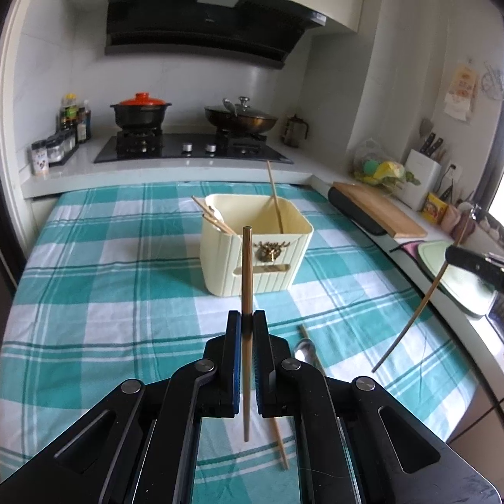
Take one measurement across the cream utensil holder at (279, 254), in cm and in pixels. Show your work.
True span ≈ 17.7 cm
Opposite edges: (254, 293), (257, 195)
Apparent span = √((257 − 254)² + (293 − 195)²) = 98 px
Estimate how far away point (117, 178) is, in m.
0.61
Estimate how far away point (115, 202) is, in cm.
56.7
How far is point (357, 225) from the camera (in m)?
0.68
